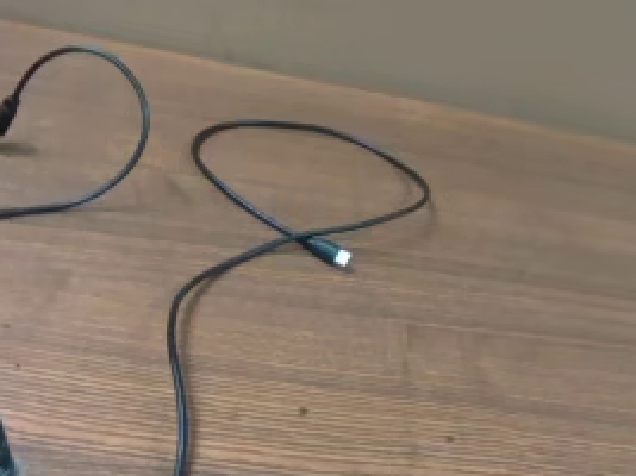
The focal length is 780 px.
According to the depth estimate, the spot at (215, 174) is 473 mm from the camera.
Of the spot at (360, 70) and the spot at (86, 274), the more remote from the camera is the spot at (360, 70).
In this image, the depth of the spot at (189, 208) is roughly 439 mm.
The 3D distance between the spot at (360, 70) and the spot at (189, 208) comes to 247 mm.
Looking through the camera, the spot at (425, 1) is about 590 mm away.
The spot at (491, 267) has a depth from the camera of 447 mm.
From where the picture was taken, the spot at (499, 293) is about 426 mm away.
